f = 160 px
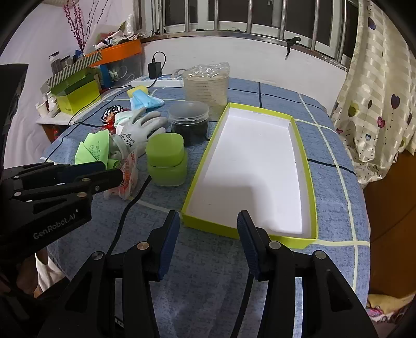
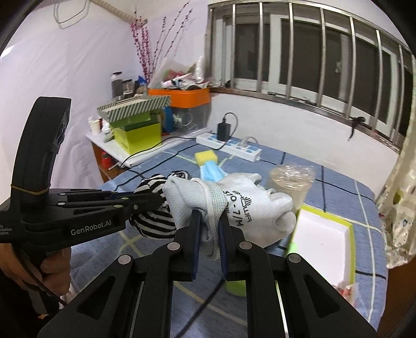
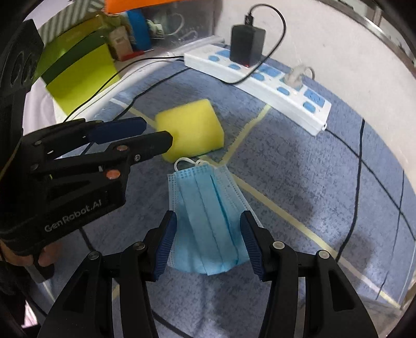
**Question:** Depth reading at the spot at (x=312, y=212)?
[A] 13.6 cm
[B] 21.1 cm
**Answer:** A

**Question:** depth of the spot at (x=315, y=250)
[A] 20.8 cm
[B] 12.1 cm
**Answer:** B

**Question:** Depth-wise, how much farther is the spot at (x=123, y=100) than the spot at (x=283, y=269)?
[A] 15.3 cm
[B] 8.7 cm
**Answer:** A

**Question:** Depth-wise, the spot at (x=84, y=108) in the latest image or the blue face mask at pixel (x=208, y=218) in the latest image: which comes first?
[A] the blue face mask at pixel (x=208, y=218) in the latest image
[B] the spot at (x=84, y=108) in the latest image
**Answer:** A

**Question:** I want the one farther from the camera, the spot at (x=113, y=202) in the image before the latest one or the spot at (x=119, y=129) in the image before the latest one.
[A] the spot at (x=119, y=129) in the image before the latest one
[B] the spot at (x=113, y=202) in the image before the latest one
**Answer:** A

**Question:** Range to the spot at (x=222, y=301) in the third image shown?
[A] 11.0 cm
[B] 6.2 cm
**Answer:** A

